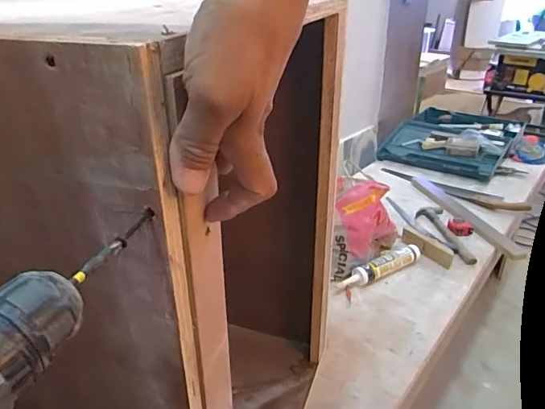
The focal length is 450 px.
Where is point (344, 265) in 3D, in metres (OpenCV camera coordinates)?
(0.183, 0.155, 1.148)

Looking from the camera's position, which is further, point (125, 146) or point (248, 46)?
point (125, 146)

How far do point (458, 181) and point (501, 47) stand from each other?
1.27 m

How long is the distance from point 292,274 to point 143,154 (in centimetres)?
69.1

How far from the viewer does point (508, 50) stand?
2323mm

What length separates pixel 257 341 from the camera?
967 millimetres

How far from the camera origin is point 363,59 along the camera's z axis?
1783 millimetres

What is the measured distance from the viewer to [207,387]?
364mm

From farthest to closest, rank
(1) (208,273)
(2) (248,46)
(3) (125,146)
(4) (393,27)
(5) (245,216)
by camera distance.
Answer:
(4) (393,27)
(5) (245,216)
(1) (208,273)
(3) (125,146)
(2) (248,46)

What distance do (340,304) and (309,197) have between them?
1.191 ft

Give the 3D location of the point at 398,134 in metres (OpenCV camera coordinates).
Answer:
(0.543, -0.305, 1.947)

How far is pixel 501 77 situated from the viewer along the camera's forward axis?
8.154ft

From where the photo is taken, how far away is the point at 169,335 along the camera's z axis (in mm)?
316

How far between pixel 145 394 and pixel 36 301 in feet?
0.66

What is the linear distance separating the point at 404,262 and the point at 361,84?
913mm

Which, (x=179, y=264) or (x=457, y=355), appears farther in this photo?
(x=457, y=355)

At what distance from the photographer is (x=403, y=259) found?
46.56 inches

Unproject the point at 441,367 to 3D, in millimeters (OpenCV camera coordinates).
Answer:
(574, 554, 1529)

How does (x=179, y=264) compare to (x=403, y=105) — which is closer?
(x=179, y=264)

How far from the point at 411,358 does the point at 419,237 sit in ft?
1.38

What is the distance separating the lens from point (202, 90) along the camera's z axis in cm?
22.6

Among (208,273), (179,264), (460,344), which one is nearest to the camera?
(179,264)

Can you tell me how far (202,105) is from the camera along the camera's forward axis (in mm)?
235
